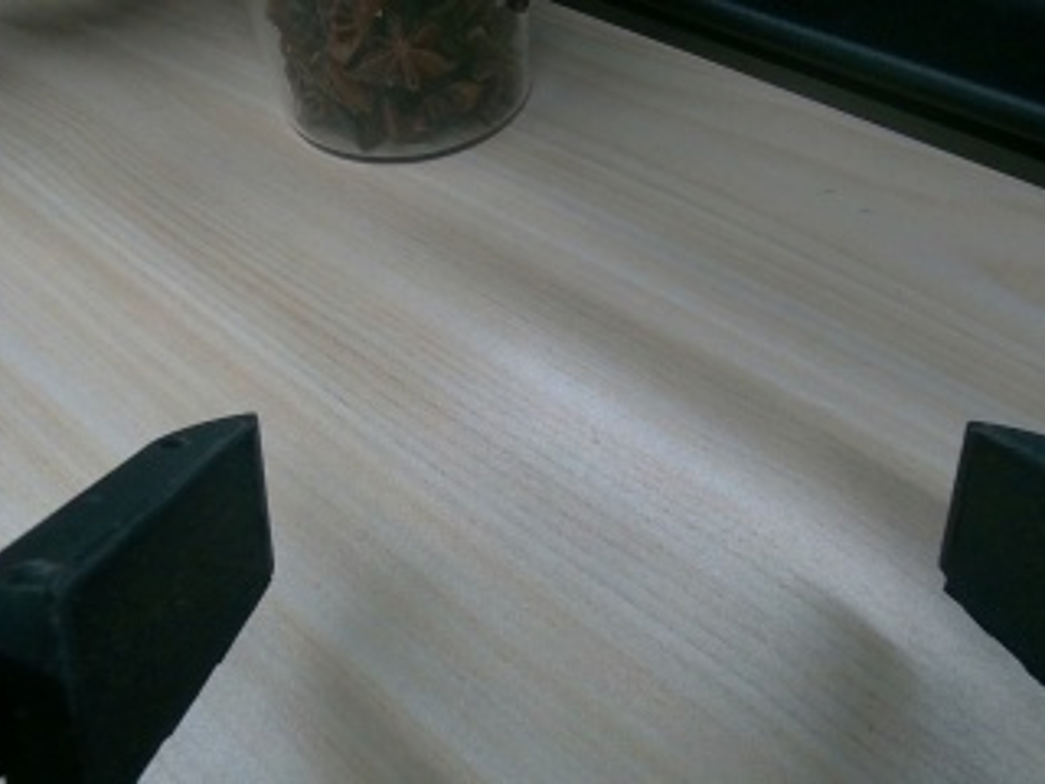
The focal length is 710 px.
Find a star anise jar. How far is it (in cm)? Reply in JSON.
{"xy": [406, 70], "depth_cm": 15.4}
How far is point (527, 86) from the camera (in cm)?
18.0
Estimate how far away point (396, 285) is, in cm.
14.6
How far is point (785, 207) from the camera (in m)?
0.16
